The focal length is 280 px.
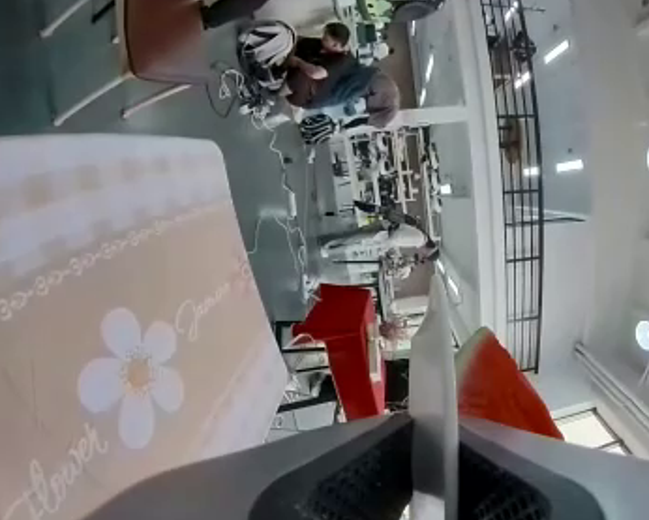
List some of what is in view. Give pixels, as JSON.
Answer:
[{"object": "plate", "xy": [436, 353]}, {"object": "table", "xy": [34, 295]}, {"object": "watermelon", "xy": [511, 391]}]

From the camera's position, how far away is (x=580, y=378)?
4.013 meters

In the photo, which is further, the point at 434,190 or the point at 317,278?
the point at 434,190

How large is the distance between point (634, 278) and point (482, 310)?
3.453 m

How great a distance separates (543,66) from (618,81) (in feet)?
7.179

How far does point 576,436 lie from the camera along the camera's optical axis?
319.6cm

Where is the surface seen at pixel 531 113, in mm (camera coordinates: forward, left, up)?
(3941, -3636, 2846)

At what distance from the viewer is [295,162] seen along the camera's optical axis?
3033 mm

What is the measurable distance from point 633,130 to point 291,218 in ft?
20.875

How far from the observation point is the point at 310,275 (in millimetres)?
3030

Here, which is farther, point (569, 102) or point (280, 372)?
point (569, 102)

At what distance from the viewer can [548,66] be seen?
15.154 ft

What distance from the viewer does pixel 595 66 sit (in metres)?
3.366

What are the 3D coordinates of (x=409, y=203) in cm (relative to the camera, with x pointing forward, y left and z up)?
(487.7, -149.9, 103.7)

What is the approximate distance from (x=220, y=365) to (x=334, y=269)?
353.6cm

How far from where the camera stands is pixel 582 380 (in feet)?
12.978

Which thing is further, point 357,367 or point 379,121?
point 379,121

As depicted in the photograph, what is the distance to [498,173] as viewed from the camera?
13.125 feet
